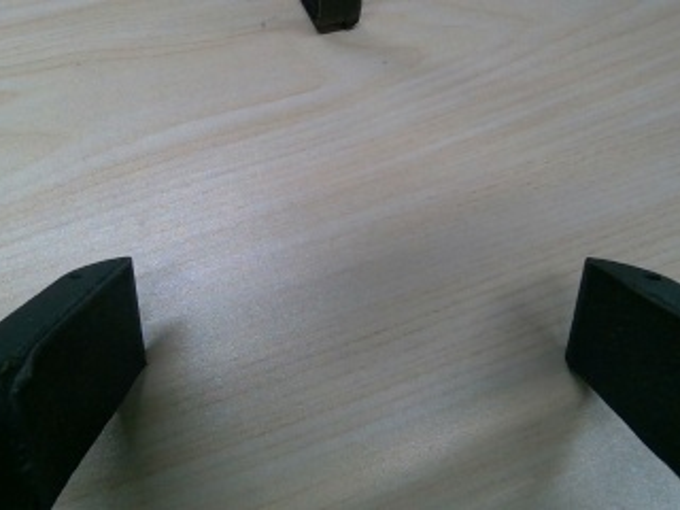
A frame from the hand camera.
distance from camera to the spot at pixel (196, 239)?
a) 13cm b) 7cm
a)

Is the spot at pixel (538, 226) more in the foreground than the spot at pixel (47, 28)?
a) No b) Yes
b)

What's the z-distance of the spot at pixel (75, 334) from the camera?
a) 14cm b) 27cm c) 4cm d) 7cm
d)

Measure the straight-line distance from the spot at pixel (47, 28) to the spot at pixel (241, 215).
a) 5cm b) 12cm
b)

Depth-wise, the spot at pixel (115, 285) or the spot at pixel (241, 215): which comes first?
a) the spot at pixel (115, 285) b) the spot at pixel (241, 215)
a)

What's the depth of the spot at pixel (523, 211) in this frame?
a) 14cm b) 7cm
a)

How much distance lies between the spot at pixel (196, 239) and the spot at pixel (538, 226), point to point?
a) 10cm b) 14cm
a)

